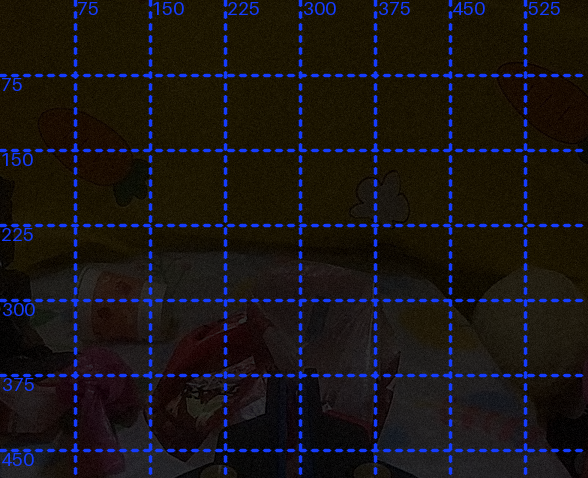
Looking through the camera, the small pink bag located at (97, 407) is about 28 centimeters away.
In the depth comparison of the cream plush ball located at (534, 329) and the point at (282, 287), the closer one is the point at (282, 287).
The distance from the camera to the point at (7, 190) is 19 centimeters.
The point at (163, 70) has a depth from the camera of 46 centimeters.
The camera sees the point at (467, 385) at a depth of 33 centimeters.
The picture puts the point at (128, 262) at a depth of 53 centimeters.
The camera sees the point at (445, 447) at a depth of 27 centimeters.
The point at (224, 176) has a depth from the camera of 48 centimeters.
